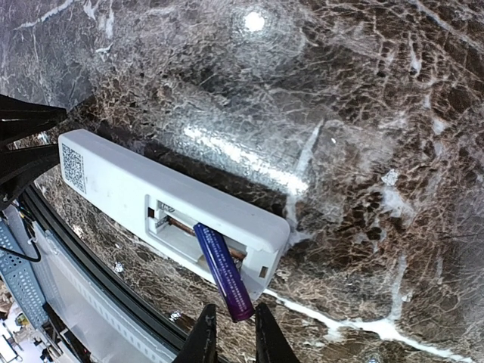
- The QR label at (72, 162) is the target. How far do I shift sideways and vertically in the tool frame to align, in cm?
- 9.9 cm to the left; 4.0 cm up
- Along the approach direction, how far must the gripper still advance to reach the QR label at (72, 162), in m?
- 0.065 m
